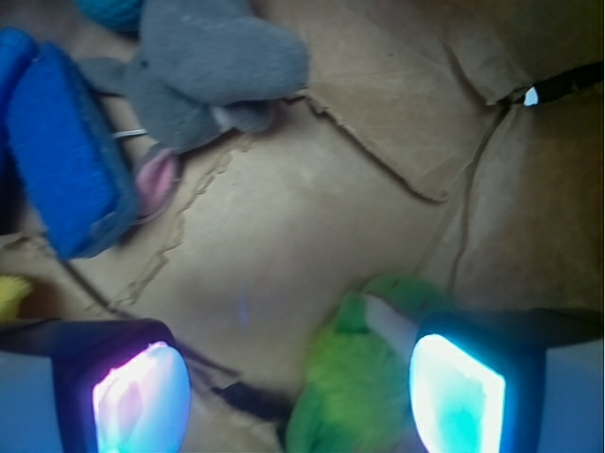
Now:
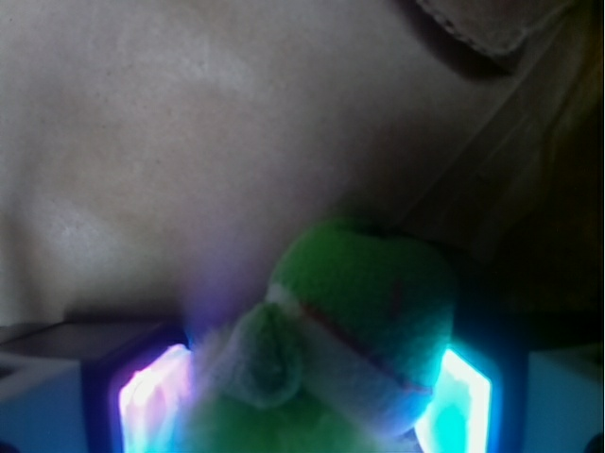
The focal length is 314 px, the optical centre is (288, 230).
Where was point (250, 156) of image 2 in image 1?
[359, 245]
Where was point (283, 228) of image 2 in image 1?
[374, 271]
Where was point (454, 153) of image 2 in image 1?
[430, 233]
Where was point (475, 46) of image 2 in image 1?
[431, 195]
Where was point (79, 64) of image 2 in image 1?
[294, 220]
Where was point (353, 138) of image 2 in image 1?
[394, 234]
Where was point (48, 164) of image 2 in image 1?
[283, 258]
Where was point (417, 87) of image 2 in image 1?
[413, 212]
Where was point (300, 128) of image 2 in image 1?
[375, 233]
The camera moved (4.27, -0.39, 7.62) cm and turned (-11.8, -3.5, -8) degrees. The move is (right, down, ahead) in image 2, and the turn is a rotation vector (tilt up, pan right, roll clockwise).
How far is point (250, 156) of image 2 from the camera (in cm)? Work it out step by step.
In image 1: (359, 245)
Lens distortion: small
Corrected for the turn = (359, 245) rotated by (11.8, 3.5, 8) degrees = (382, 191)
Disparity in x = 382 − 250 = 132 px
Pixels from centre = 382 − 288 = 94 px
Depth = (focal length × move right − pixels from centre × move ahead) / disparity = (314 × 4.27 − 94 × 7.62) / 132 = (1340.78 − 716.28) / 132 = 624.5 / 132 = 4.7 cm
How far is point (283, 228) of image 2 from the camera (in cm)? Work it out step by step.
In image 1: (374, 271)
Lens distortion: small
Corrected for the turn = (374, 271) rotated by (11.8, 3.5, 8) degrees = (392, 219)
Disparity in x = 392 − 283 = 109 px
Pixels from centre = 392 − 288 = 104 px
Depth = (focal length × move right − pixels from centre × move ahead) / disparity = (314 × 4.27 − 104 × 7.62) / 109 = (1340.78 − 792.48) / 109 = 548.3 / 109 = 5.0 cm
